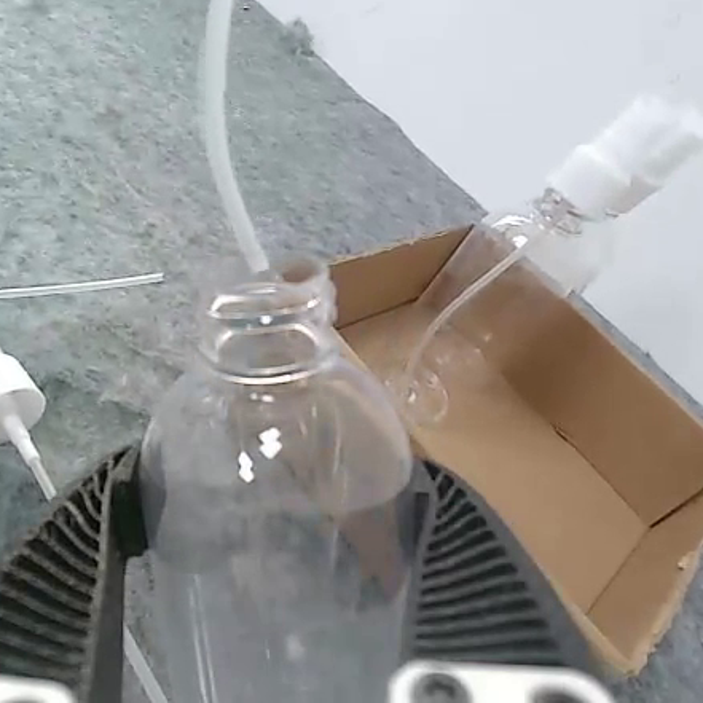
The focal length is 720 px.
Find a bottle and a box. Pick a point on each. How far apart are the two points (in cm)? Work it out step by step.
Bottle: at (276, 464), depth ≈ 10.8 cm
Box: at (609, 479), depth ≈ 32.3 cm
Difference in the image plane ≈ 15.9 cm
Depth difference = 32.3 - 10.8 = 21.5 cm
Distance = √(difference in the image plane² + depth difference²) = √(15.9² + 21.5²) = 26.7 cm
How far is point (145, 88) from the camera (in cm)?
39.5
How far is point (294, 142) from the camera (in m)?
0.439
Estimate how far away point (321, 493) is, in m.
0.107
